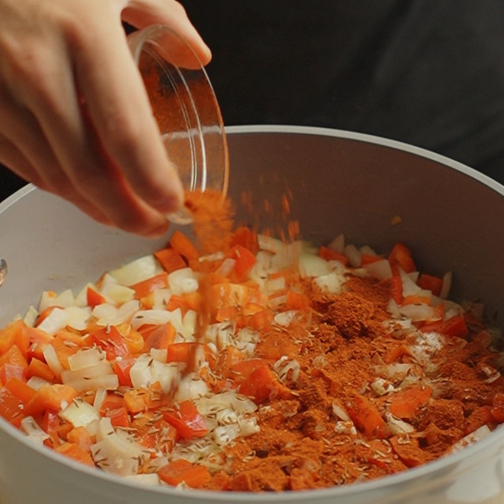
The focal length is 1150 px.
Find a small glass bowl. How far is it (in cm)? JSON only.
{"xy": [182, 111], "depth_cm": 44.1}
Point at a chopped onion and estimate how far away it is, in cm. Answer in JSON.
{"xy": [116, 451], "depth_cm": 43.5}
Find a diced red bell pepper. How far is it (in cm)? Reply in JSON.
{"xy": [184, 474], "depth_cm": 42.4}
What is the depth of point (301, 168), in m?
0.551
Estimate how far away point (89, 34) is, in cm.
34.0
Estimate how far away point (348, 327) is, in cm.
49.4
